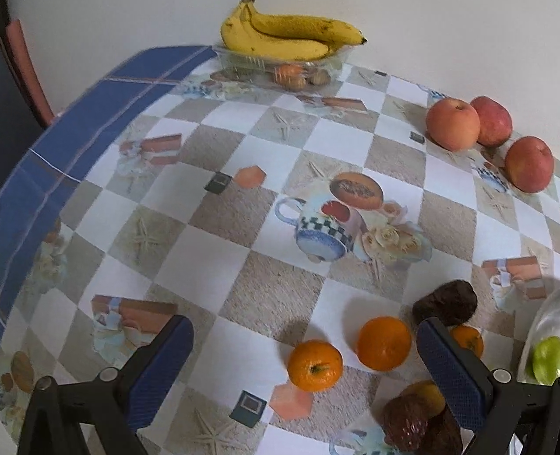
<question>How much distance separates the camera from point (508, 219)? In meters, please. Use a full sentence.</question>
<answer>Point (508, 219) is at a depth of 0.226 meters.</answer>
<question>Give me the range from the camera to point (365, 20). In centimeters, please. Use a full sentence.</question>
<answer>From the lens, point (365, 20) is about 31.7 centimeters away.</answer>
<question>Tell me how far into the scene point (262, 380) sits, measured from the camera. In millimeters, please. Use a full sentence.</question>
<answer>In this image, the depth of point (262, 380) is roughly 171 millimeters.</answer>
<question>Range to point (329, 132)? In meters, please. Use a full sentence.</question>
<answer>From the lens, point (329, 132) is about 0.292 meters away.</answer>
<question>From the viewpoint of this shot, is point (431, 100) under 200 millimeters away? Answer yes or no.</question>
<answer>No</answer>
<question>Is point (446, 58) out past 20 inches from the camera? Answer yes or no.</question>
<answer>No</answer>
